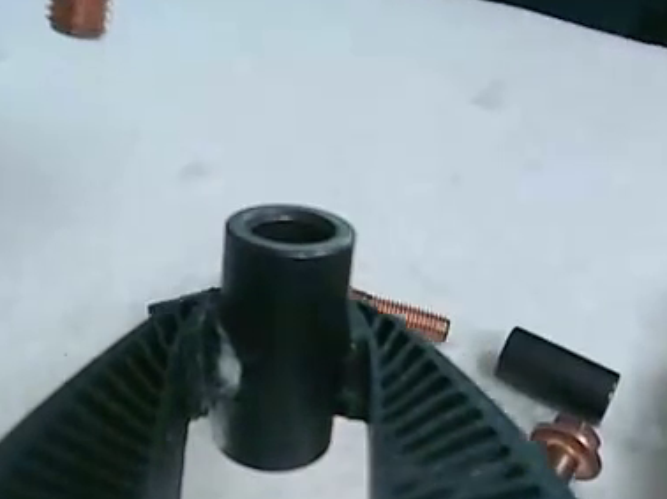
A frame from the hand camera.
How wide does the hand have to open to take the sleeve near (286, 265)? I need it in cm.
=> Somewhere near 2.0cm.
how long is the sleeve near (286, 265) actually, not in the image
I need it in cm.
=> About 4.3cm.
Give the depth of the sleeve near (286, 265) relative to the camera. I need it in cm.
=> Estimated at 11.7cm.
